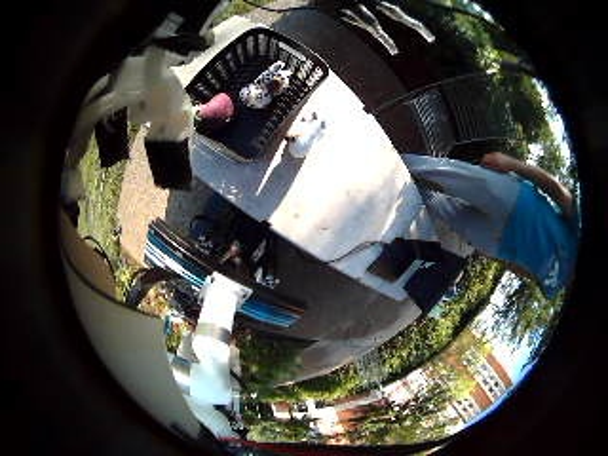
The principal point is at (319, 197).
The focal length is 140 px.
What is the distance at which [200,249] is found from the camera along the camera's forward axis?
0.336 metres

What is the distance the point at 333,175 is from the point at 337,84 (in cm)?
35.4

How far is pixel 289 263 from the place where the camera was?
1196mm

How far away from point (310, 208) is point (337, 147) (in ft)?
0.811

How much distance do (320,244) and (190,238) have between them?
2.340ft

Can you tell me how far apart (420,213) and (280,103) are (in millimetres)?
887

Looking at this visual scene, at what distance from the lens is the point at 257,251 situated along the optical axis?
2.360ft

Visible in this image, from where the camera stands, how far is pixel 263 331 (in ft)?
4.677

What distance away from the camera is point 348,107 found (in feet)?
1.491

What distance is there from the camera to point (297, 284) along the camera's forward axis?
4.237ft

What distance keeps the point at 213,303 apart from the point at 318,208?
46.8 cm

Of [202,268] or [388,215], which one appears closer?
[202,268]

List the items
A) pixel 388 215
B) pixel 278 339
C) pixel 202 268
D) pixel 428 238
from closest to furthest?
1. pixel 202 268
2. pixel 388 215
3. pixel 428 238
4. pixel 278 339

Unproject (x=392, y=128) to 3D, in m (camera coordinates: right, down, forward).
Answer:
(0.655, -0.721, 1.050)

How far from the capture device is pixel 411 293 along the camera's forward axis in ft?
2.762

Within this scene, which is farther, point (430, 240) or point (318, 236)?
point (430, 240)

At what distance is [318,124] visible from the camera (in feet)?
1.250

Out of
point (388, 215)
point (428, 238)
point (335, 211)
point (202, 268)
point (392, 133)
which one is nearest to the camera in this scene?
point (202, 268)

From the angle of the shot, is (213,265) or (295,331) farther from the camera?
(295,331)

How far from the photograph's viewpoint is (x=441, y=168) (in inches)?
24.08

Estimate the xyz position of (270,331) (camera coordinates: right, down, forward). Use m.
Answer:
(-0.610, 1.579, 1.455)

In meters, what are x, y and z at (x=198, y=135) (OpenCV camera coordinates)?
(-0.314, -0.198, 0.278)

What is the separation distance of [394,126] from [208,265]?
151.4 cm
